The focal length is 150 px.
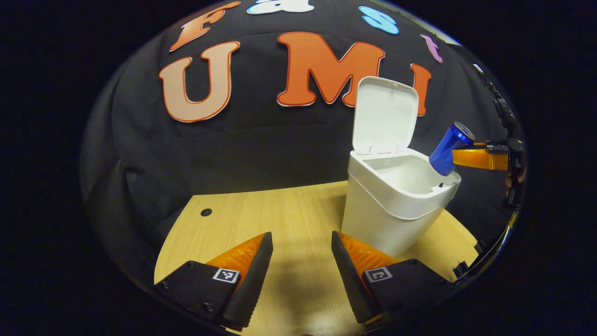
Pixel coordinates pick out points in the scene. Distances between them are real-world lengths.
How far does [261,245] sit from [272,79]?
449 millimetres

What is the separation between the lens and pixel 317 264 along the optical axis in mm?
335

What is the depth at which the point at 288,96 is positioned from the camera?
39.7cm

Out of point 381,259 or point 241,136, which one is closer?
point 381,259

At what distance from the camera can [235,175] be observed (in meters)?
0.542

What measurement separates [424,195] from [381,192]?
6.9cm

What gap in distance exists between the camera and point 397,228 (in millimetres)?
187

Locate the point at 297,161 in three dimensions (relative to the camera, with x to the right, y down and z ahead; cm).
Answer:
(-0.3, -4.2, 55.4)

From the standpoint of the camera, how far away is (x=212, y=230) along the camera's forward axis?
0.430 metres

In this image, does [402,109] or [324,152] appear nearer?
[402,109]

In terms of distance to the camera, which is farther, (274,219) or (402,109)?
(274,219)

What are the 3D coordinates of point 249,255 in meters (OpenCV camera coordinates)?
(-0.039, 0.076, 0.098)

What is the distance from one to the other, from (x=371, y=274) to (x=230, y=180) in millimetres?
588

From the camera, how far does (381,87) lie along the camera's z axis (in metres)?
0.225

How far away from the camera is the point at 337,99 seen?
0.427 metres

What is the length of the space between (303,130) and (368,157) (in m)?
0.253

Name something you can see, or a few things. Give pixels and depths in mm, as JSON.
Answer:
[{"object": "wooden desk", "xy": [289, 219], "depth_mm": 494}]

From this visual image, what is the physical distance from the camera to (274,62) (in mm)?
317
